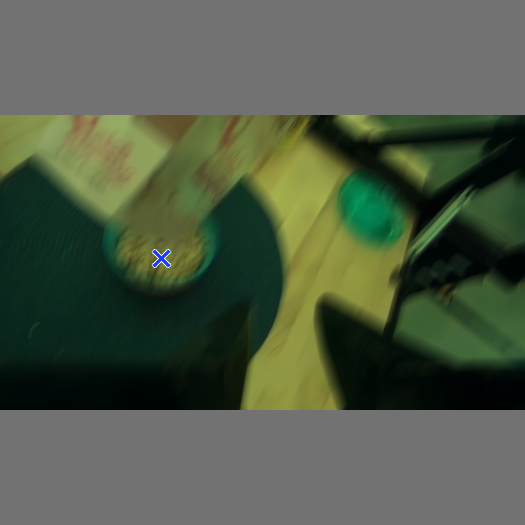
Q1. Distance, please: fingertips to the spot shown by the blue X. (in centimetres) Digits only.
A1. 22.8

